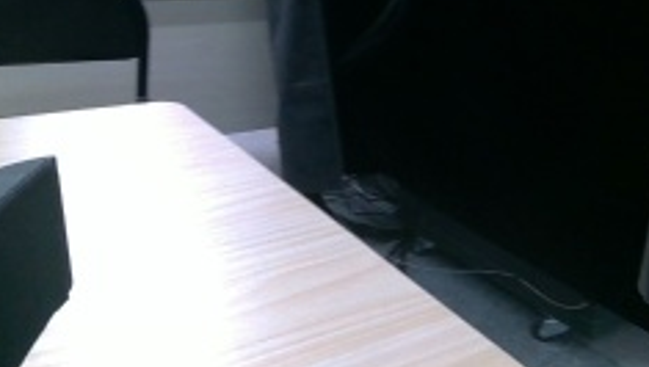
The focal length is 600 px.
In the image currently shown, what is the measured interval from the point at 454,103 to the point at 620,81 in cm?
35.3

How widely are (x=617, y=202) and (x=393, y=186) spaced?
64.0 centimetres

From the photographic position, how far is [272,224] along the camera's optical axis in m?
0.45

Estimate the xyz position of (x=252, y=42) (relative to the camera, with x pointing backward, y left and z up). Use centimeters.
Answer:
(-166.2, 20.3, 39.8)

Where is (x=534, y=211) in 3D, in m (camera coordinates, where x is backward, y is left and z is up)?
(-1.148, -0.392, -0.050)

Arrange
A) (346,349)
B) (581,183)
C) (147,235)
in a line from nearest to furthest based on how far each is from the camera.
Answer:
1. (346,349)
2. (147,235)
3. (581,183)

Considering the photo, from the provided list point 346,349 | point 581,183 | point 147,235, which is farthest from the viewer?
point 581,183

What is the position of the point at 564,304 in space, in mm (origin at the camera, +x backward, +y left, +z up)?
(-1289, -498, -250)

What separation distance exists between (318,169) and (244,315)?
3.487 feet

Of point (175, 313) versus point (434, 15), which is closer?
point (175, 313)

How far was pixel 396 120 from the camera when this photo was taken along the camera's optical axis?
139.9 cm

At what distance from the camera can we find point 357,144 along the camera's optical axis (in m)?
1.48

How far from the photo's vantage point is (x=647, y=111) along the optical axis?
36.45 inches

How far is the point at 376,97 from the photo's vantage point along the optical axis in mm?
1444

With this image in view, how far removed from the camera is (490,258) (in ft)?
4.57

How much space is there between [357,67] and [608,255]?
26.15 inches

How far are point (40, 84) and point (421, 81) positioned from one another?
86.4 centimetres

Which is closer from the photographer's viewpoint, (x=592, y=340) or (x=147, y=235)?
(x=147, y=235)

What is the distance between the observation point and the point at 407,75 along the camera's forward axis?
1331mm

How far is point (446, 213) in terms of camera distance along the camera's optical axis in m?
1.34

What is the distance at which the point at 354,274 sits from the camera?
38.6 centimetres

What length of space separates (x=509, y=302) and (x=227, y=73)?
0.94m

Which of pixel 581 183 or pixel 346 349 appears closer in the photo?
pixel 346 349
